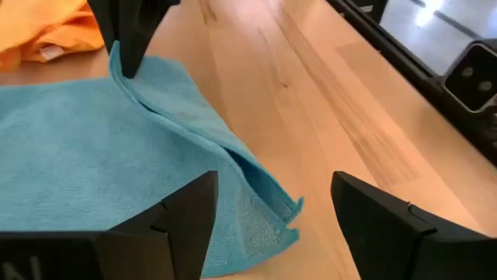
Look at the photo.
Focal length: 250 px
The teal-blue microfiber towel at (111,139) closer than 70 millimeters to the fingertips?
nope

what in-plane offset gets the end effector aligned with the cloth at (49,27) in the wrist cam view
Use millimeters.
260 millimeters left and 84 millimeters up.

Range to the cloth at (49,27)? Use millimeters.
Around 307 millimeters.

